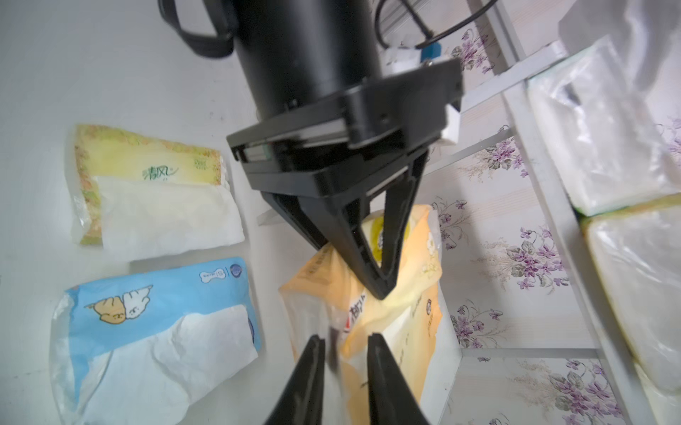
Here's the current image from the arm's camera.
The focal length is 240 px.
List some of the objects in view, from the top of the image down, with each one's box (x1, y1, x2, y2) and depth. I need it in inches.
1. metal shelf rack: [424, 1, 656, 425], 6.1 in
2. white tissue pack: [527, 39, 681, 216], 5.5 in
3. yellow tissue pack: [74, 125, 224, 245], 8.6 in
4. yellow tissue pack: [279, 205, 442, 424], 4.2 in
5. white tissue pack: [50, 257, 261, 425], 7.3 in
6. blue tissue pack: [66, 257, 261, 404], 7.2 in

